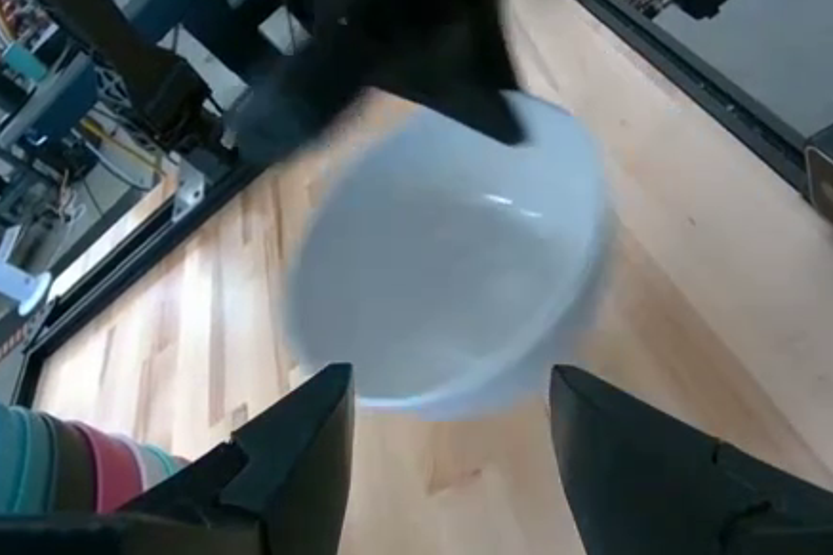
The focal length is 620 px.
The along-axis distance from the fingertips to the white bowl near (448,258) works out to 18 cm.
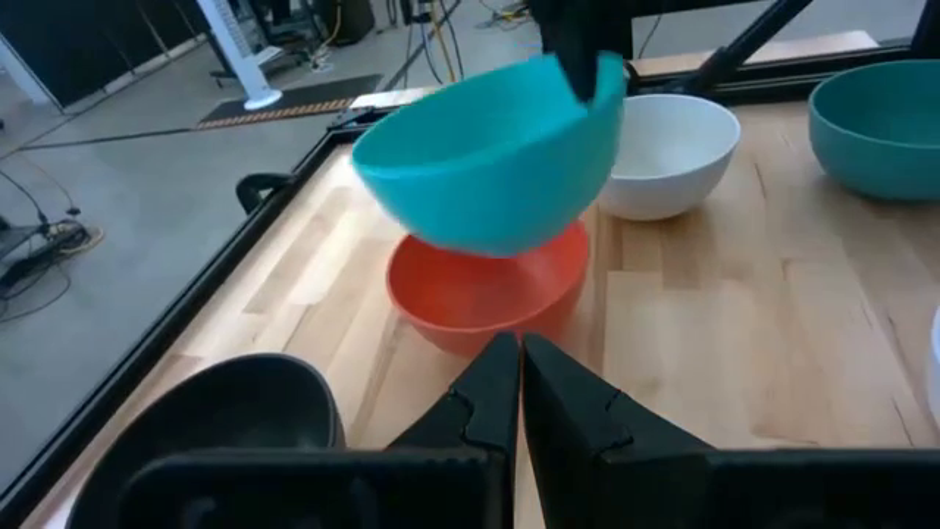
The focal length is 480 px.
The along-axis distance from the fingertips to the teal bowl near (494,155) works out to 11 cm.
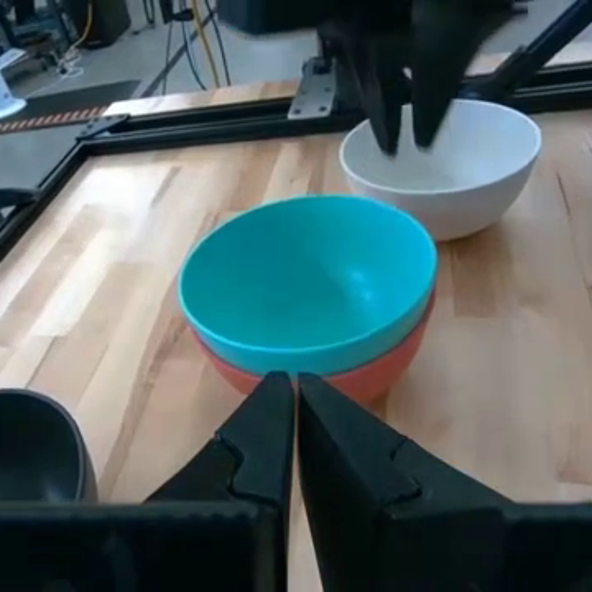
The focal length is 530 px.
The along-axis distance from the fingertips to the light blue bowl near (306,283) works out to 27 cm.
